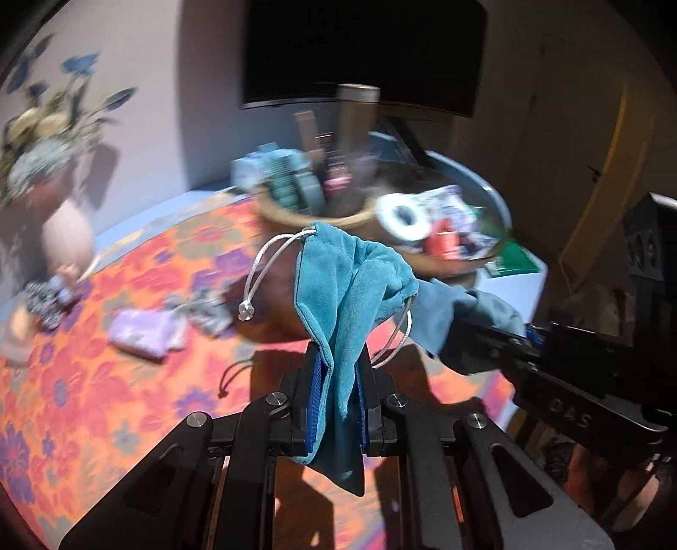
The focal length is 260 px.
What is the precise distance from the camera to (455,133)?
1.020 meters

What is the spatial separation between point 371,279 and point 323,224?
39 millimetres

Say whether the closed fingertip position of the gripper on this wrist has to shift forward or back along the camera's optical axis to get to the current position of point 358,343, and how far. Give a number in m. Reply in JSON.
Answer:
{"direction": "back", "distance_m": 0.027}

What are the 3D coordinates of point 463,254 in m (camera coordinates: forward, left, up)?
(0.297, -0.159, 0.035)

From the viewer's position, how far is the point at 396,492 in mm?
141

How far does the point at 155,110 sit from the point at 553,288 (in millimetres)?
2455

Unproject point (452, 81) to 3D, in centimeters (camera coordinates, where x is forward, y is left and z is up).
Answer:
(61.0, -39.0, 67.7)

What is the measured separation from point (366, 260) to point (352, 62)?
19.85 inches

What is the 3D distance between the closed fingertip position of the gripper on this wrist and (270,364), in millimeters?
104

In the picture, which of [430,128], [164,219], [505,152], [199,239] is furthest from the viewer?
[505,152]

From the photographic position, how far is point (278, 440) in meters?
0.062

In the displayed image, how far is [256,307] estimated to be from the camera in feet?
0.826

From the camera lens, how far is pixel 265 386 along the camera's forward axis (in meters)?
0.196

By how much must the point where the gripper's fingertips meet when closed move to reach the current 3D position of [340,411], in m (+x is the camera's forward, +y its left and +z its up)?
(-0.039, -0.002, -0.014)

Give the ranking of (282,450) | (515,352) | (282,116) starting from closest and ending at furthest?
(282,450) < (515,352) < (282,116)

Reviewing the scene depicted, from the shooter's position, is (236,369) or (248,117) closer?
(236,369)

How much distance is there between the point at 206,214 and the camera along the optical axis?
353mm

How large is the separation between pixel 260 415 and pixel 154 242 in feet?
1.149

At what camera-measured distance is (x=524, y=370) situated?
3.23 inches

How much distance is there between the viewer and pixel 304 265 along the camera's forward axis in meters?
0.123

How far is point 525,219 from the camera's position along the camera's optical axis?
1960 mm

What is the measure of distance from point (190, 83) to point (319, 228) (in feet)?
1.453

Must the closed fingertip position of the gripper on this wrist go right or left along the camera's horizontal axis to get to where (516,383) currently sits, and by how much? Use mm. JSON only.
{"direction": "right", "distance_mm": 77}

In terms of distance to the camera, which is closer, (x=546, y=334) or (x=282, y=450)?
(x=282, y=450)

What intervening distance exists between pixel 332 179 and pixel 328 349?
0.405 feet

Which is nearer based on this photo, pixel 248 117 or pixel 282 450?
pixel 282 450

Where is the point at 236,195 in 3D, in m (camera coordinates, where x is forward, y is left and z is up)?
(0.414, 0.174, 0.153)
